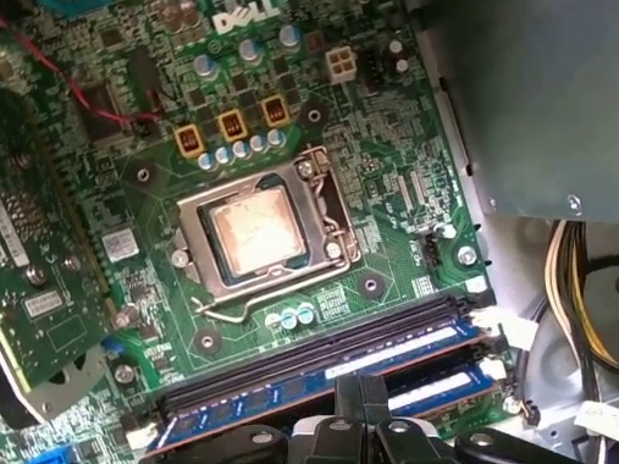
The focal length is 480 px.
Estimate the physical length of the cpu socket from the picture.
2.8 inches.

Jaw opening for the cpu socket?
2.0 inches.

